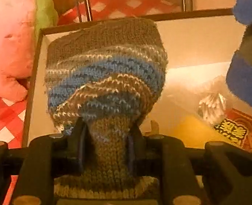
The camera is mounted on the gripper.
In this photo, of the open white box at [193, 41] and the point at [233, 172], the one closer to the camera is the point at [233, 172].
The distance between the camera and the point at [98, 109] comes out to 4.6 inches.
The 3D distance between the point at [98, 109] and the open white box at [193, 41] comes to 12.8 inches.
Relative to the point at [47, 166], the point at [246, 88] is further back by 4.7 inches.
